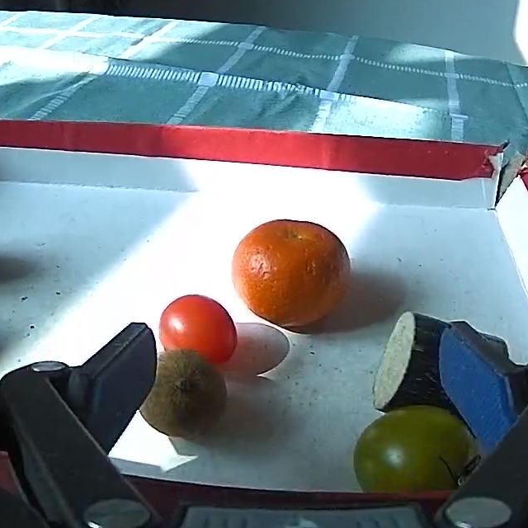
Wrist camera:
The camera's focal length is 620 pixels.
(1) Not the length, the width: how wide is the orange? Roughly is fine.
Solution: 4 cm
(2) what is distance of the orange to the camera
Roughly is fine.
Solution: 22 cm
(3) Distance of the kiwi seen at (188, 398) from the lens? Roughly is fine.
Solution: 18 cm
